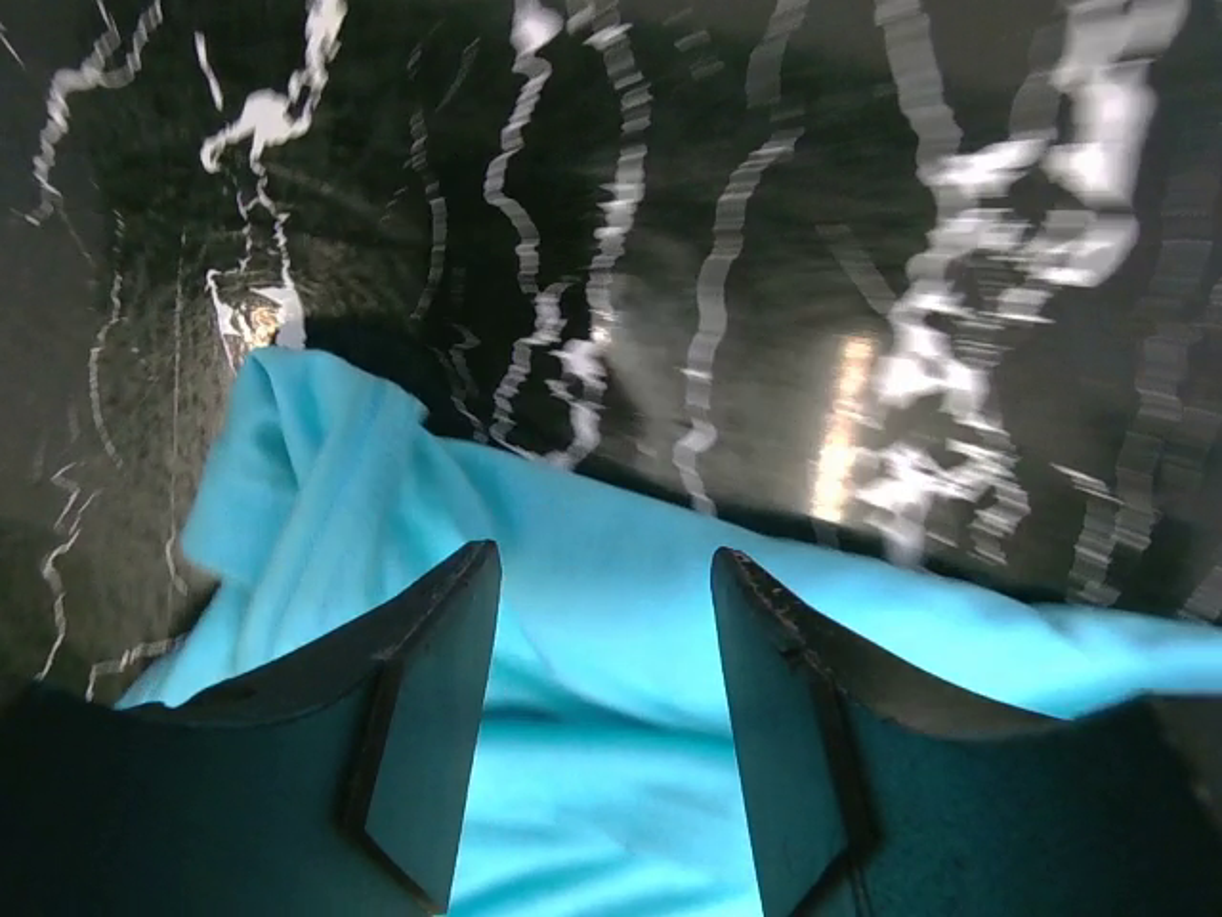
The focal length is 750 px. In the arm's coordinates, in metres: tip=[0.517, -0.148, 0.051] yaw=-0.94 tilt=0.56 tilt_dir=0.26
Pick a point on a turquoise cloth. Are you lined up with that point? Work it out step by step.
Turquoise cloth: at (604, 807)
Spot straight below the gripper: (575, 498)
Offset right in the picture ≈ 0.006 m
Offset up in the picture ≈ -0.090 m
Picture right, in the arm's axes = (cos(yaw), sin(yaw)) = (cos(-0.94), sin(-0.94)) = (0.590, -0.808)
Picture up, in the arm's axes = (-sin(yaw), cos(yaw)) = (0.808, 0.590)
Move = offset right · picture right + offset up · picture up = 0.006 · (0.590, -0.808) + (-0.090) · (0.808, 0.590) = (-0.069, -0.058) m
New position = tip + move = (0.517, -0.148) + (-0.069, -0.058) = (0.448, -0.206) m
Length of the move = √((-0.069)² + (-0.058)²) = 0.090 m
Lined up (within 0.02 m)? 0.090 ≥ 0.02, so no
